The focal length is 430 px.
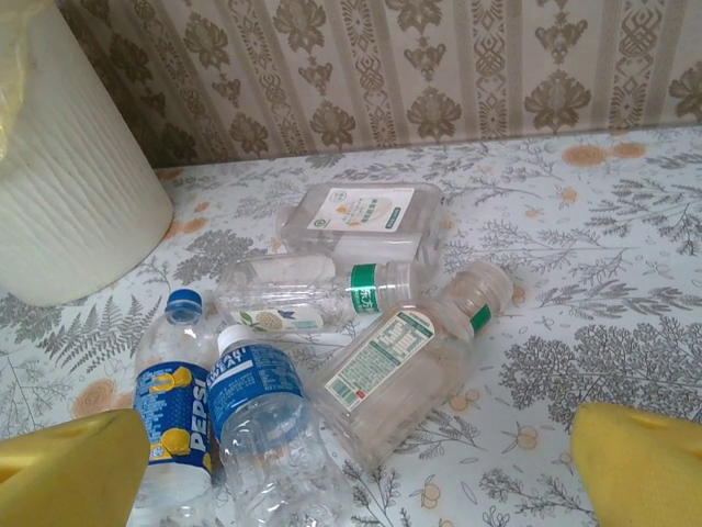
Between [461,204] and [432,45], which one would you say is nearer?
[461,204]

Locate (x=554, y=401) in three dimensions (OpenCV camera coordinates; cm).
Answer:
(12.9, 8.9, 27.5)

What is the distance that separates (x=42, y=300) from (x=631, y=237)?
0.609 m

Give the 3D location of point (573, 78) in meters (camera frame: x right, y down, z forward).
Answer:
(0.239, -0.201, 0.462)

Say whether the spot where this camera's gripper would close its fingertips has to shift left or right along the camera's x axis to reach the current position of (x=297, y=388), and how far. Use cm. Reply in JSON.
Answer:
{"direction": "left", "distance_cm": 3.8}

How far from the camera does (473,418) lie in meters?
0.281

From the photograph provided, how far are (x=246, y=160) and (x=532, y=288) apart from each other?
1.492 feet

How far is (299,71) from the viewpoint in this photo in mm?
550

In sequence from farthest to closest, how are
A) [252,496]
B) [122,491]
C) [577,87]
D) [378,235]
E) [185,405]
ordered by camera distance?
1. [577,87]
2. [378,235]
3. [185,405]
4. [252,496]
5. [122,491]

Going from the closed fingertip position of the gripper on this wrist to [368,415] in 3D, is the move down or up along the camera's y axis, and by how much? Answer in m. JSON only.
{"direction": "down", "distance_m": 0.051}

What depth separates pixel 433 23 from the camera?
46.4 cm

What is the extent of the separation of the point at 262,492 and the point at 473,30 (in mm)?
474

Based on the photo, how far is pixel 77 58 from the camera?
442 mm

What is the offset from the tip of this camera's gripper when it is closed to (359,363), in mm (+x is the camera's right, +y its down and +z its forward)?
(2, 27, 172)

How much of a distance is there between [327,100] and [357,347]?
1.314 ft

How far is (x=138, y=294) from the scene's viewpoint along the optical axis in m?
0.474

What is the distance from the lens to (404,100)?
1.762ft

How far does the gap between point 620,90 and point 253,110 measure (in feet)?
1.512

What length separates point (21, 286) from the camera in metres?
0.469

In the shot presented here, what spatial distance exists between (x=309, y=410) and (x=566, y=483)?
0.157 meters

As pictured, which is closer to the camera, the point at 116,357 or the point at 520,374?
the point at 520,374

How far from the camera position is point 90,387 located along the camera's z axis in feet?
1.292

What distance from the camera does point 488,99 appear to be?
1.658 feet

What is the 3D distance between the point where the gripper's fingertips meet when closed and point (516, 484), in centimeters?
20.3

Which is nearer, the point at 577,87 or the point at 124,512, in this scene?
the point at 124,512

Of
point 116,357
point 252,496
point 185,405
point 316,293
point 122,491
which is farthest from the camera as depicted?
point 116,357

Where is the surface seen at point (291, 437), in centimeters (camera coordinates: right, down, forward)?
(-3.8, 10.5, 25.8)
